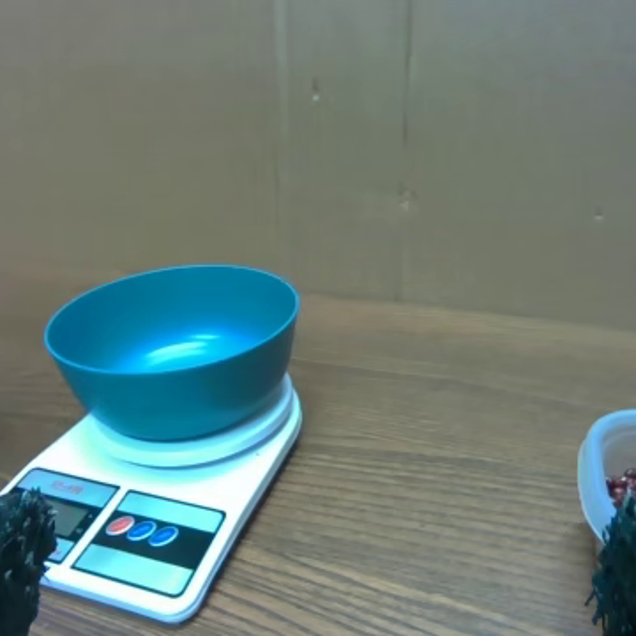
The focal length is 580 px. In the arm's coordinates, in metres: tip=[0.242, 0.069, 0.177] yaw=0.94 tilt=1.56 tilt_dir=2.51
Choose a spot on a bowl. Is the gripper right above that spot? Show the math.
Bowl: pixel (170, 341)
Where the gripper would land: below the picture
Error right in the picture ≈ -0.135 m
Error up in the picture ≈ 0.335 m
Picture right, in the arm's axes = (cos(yaw), sin(yaw)) = (cos(0.94), sin(0.94)) = (0.590, 0.808)
Picture up, in the arm's axes = (-sin(yaw), cos(yaw)) = (-0.808, 0.590)
Move = error right · picture right + error up · picture up = -0.135 · (0.590, 0.808) + 0.335 · (-0.808, 0.590) = (-0.350, 0.089) m
Goal = tip + move = (0.242, 0.069) + (-0.350, 0.089) = (-0.108, 0.158) m
Distance to move = √((-0.350)² + 0.089²) = 0.361 m
Lined up (within 0.02 m)? 0.361 ≥ 0.02, so no
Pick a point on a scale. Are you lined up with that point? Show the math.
Scale: pixel (154, 500)
Where the gripper would land: below the picture
Error right in the picture ≈ -0.109 m
Error up in the picture ≈ 0.189 m
Picture right, in the arm's axes = (cos(yaw), sin(yaw)) = (cos(0.94), sin(0.94)) = (0.590, 0.808)
Picture up, in the arm's axes = (-sin(yaw), cos(yaw)) = (-0.808, 0.590)
Move = error right · picture right + error up · picture up = -0.109 · (0.590, 0.808) + 0.189 · (-0.808, 0.590) = (-0.217, 0.023) m
Goal = tip + move = (0.242, 0.069) + (-0.217, 0.023) = (0.025, 0.092) m
Distance to move = √((-0.217)² + 0.023²) = 0.218 m
Lined up (within 0.02 m)? 0.218 ≥ 0.02, so no
